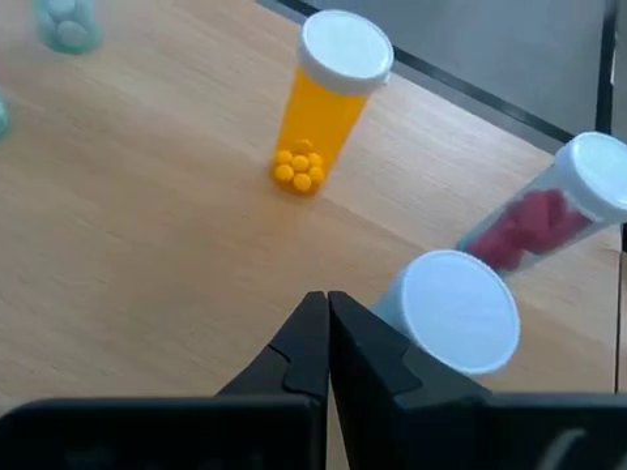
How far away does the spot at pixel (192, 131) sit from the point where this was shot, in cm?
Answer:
16.5 cm.
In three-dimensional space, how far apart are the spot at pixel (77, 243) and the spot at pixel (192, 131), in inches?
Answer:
2.4 in.
